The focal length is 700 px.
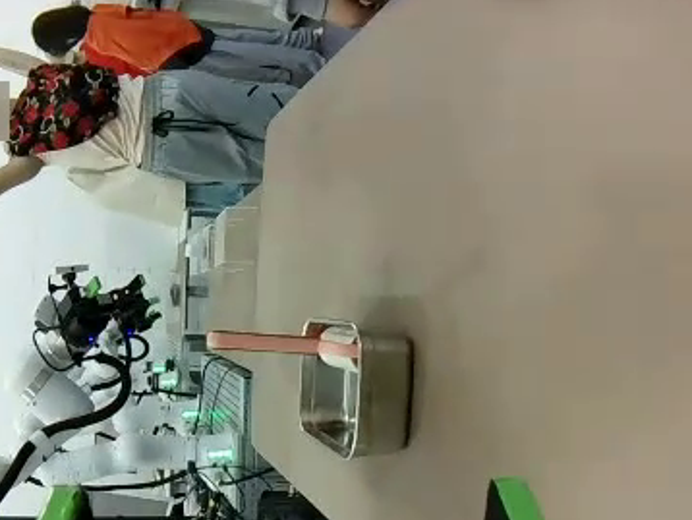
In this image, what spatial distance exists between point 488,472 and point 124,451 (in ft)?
5.703

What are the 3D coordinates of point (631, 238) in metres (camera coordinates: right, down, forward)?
(0.162, -0.014, 0.378)

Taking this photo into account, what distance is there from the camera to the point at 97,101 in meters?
1.801

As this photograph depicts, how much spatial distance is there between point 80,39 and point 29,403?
3193 mm

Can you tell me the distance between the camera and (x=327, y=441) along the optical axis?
2.222 feet

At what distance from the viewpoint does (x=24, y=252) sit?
12.931 feet

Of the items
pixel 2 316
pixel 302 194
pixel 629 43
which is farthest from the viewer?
pixel 2 316

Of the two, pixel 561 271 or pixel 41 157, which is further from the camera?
pixel 41 157

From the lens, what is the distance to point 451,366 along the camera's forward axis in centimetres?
56.7

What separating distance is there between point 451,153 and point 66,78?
152.1 centimetres

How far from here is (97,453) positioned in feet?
6.404

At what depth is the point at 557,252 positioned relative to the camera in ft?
1.460

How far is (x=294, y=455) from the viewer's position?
0.963 m

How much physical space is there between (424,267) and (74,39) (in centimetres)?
378.0

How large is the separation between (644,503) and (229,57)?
13.124 ft

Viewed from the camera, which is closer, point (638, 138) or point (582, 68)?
point (638, 138)

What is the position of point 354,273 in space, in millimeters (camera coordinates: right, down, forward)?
(10, 15, 797)

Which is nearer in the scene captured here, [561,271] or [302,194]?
[561,271]

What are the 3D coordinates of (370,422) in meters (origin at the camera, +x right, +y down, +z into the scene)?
(0.022, 0.141, 0.602)

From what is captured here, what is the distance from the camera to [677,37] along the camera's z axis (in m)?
0.346

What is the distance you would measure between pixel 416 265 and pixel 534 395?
21.8cm

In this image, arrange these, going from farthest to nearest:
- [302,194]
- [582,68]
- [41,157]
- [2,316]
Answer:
[2,316], [41,157], [302,194], [582,68]

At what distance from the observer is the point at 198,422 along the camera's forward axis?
2882 millimetres
